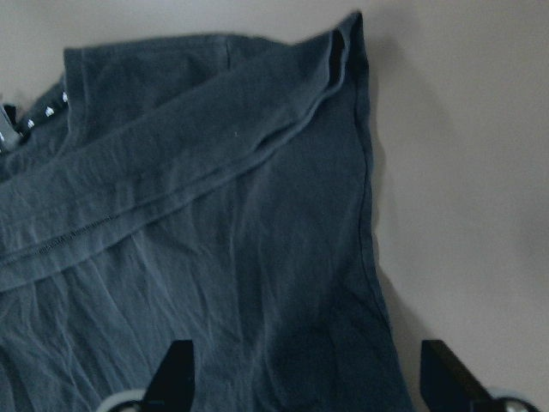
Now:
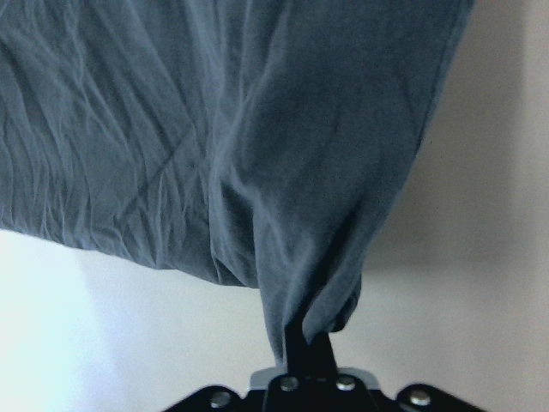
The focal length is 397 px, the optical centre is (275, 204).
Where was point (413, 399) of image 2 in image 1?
on the gripper
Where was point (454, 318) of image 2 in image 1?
out of view
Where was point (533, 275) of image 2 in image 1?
out of view
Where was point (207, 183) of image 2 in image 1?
out of view
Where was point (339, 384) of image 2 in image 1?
on the gripper
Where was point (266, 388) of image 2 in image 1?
on the gripper
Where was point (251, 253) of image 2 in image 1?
out of view
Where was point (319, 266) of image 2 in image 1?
out of view
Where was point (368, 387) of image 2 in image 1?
on the gripper
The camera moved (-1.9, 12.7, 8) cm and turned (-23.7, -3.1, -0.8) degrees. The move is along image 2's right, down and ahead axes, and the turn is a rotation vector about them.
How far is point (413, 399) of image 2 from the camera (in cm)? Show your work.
Same point in image 1: it moves with the camera, so can't triangulate
Depth ≈ 9.7 cm
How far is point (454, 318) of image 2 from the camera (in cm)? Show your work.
Same point in image 1: out of view, so can't triangulate
Depth ≈ 20.5 cm
